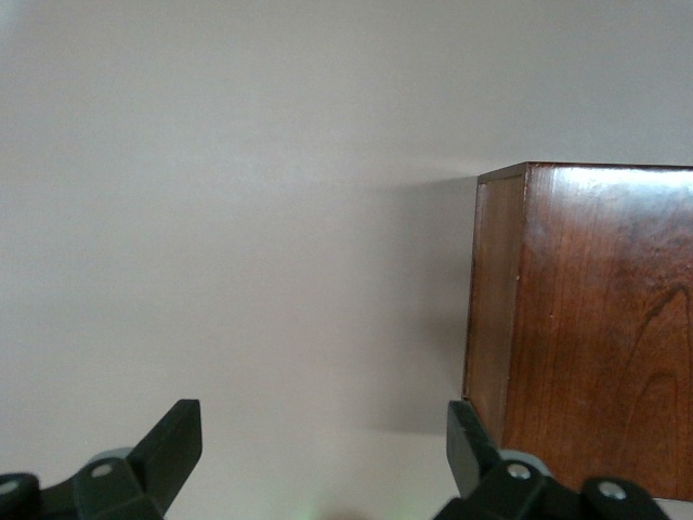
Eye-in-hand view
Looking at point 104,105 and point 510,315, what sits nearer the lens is point 510,315.
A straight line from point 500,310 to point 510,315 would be 32mm long.
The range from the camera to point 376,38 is 599mm.
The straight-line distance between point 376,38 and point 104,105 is 426mm.
